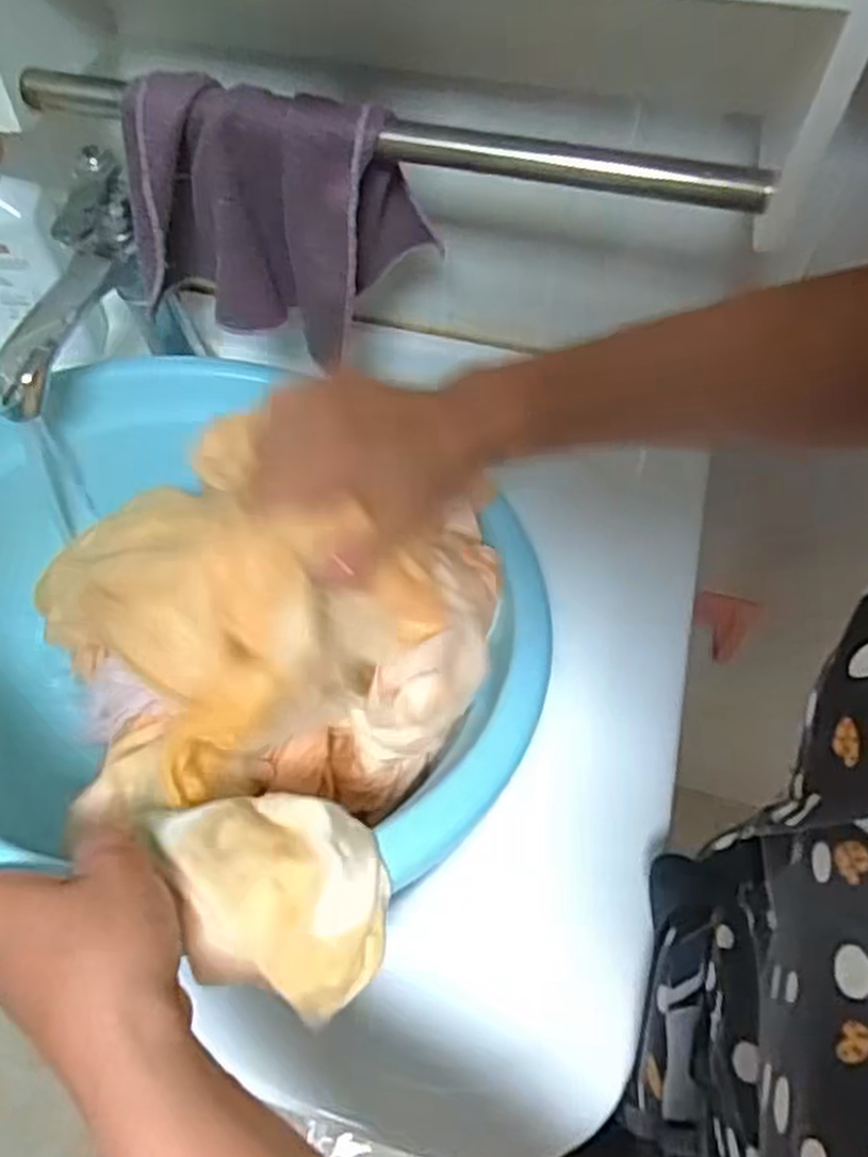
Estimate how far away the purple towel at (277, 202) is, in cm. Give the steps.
Edge pixels: (132, 232), (432, 232)
True span ≈ 17.1 cm
Apparent span = 432 − 132 = 300 px
Focal length ≈ 840 px
Depth = focal length × true span / apparent span = 840 × 17.1 / 300 = 47.9 cm
